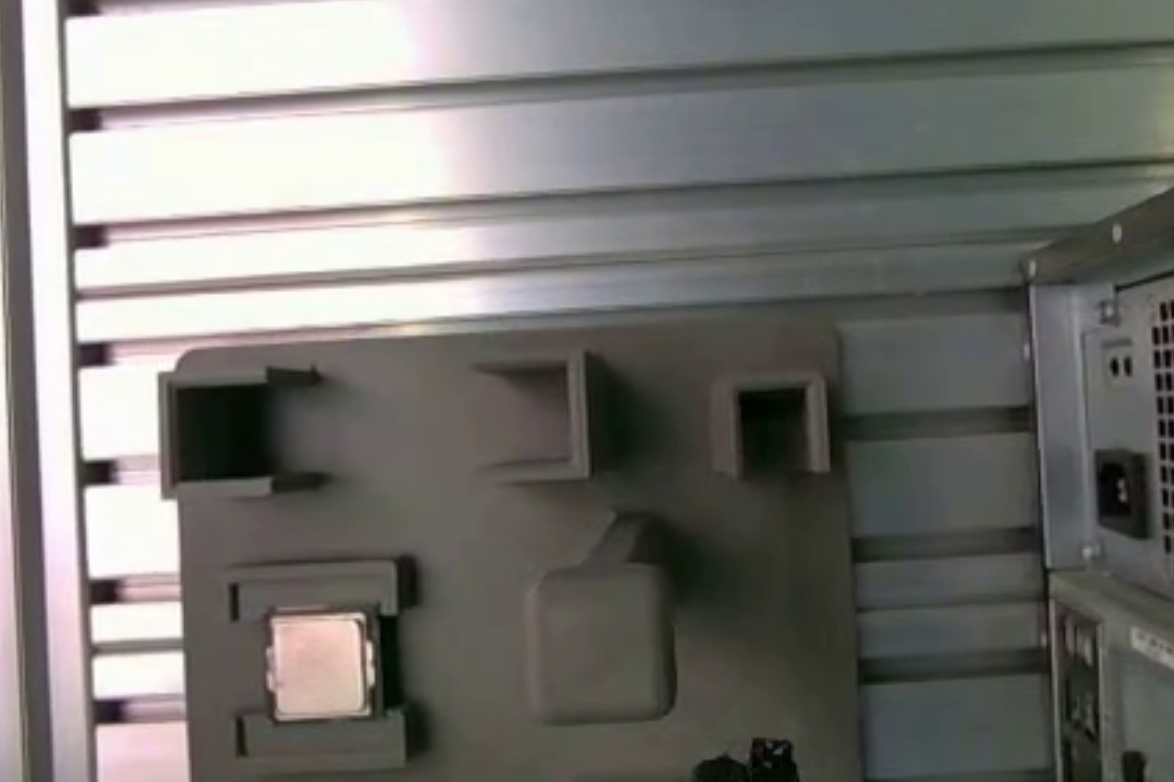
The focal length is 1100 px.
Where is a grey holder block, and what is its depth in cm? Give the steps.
Location: (600, 630)
Edge pixels: (525, 623), (669, 617)
Span in pixels = √((669 − 525)² + (623 − 617)²) = 144 px
Physical span ≈ 2.9 cm
Depth = focal length × physical span / span in pixels = 1100 × 2.9 / 144 = 22.2 cm
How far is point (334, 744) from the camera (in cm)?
34.6
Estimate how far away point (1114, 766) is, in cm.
30.1
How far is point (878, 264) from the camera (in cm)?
36.6
